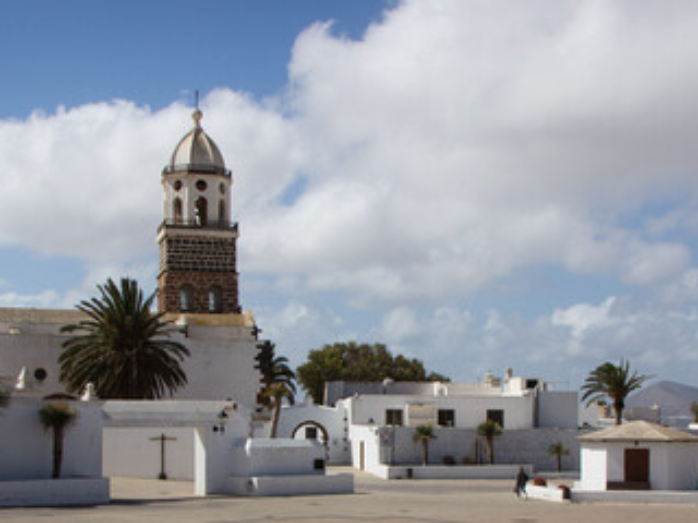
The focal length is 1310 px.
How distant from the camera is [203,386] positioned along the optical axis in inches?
2123

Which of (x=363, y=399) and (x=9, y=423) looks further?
(x=363, y=399)

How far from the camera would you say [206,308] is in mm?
62304

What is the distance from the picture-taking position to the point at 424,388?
63.8 meters

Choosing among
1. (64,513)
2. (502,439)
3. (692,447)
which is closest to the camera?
(64,513)

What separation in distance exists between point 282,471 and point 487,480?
47.1 ft

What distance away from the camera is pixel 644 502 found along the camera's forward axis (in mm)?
35096

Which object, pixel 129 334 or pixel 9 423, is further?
pixel 129 334

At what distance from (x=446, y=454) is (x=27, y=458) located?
23.9 m

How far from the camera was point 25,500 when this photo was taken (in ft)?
107

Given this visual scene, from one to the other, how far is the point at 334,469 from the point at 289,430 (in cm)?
533

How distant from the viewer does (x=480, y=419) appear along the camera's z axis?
5776cm

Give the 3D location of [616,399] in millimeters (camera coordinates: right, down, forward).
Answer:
(12283, 6368, 59917)

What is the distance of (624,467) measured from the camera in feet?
119

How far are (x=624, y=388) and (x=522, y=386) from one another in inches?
184

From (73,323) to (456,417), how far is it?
1692 cm

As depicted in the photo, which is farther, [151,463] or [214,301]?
[214,301]

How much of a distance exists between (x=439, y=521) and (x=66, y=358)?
25.3m

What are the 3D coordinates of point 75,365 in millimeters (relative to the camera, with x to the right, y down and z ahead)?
(-9932, 3765, 48103)

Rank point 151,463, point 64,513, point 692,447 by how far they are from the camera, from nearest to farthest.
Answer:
1. point 64,513
2. point 692,447
3. point 151,463

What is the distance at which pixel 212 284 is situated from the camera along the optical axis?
62.3 metres

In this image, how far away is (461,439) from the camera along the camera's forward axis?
5470 centimetres

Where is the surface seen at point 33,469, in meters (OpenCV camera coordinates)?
(-8.11, 5.37, 34.15)
